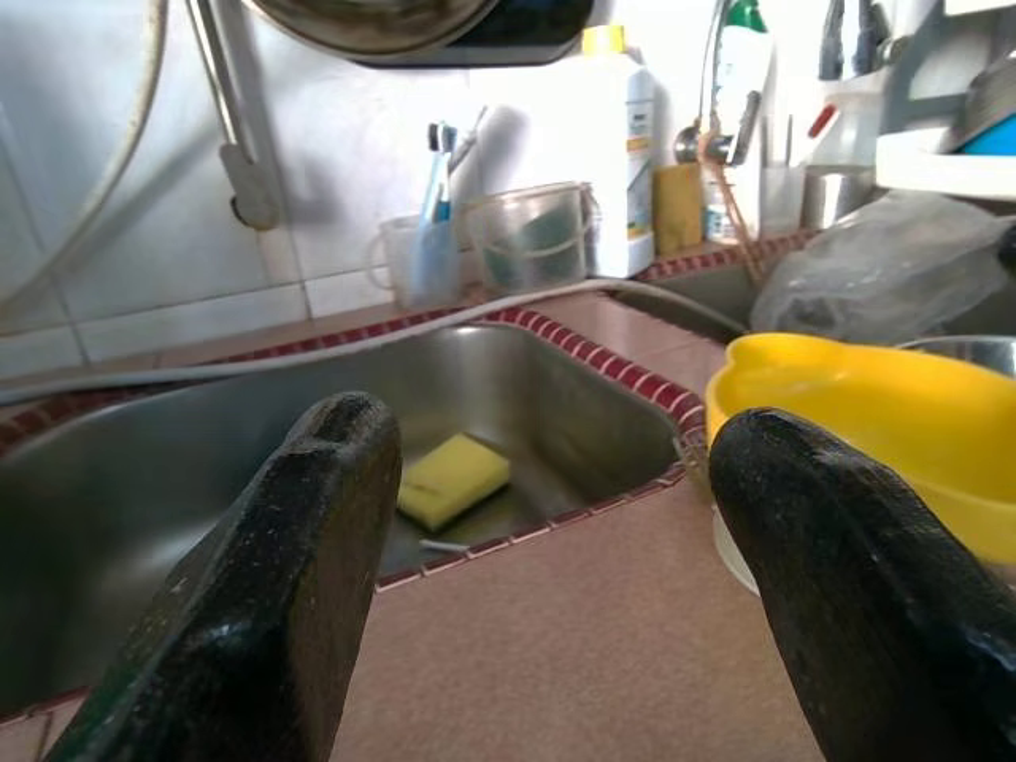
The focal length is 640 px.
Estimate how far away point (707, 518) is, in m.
0.268
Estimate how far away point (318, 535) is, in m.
0.065
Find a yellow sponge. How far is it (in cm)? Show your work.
Pixel: (456, 475)
Endpoints: (404, 510), (492, 451)
Size in pixels = √((492 - 404)² + (510 - 451)²) = 106 px
Real size ≈ 9.4 cm
Distance from the camera = focal length × real size / size in pixels = 640 × 9.4 / 106 = 56.8 cm
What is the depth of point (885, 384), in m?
0.261
